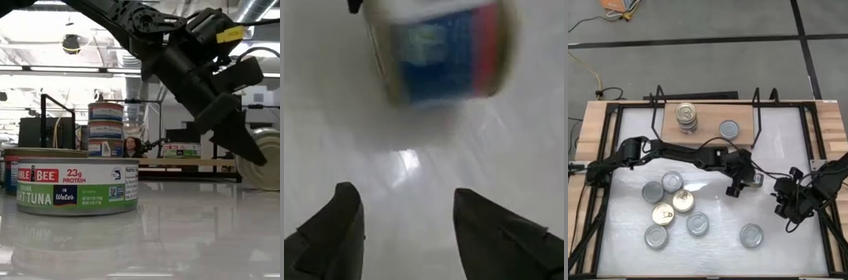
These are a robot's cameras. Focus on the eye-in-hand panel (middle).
Which is farther away in this picture, the tin seen at (439, 19) or the spot at pixel (353, 43)? Answer: spot at pixel (353, 43)
So is the spot at pixel (529, 265) further from the camera than 12 cm, would you say? Answer: No.
How far is the spot at pixel (415, 18) from me, looking through this camera, in cm? Answer: 12
Let me know whether the spot at pixel (479, 135) is farther from the camera than 10 cm. Answer: Yes.
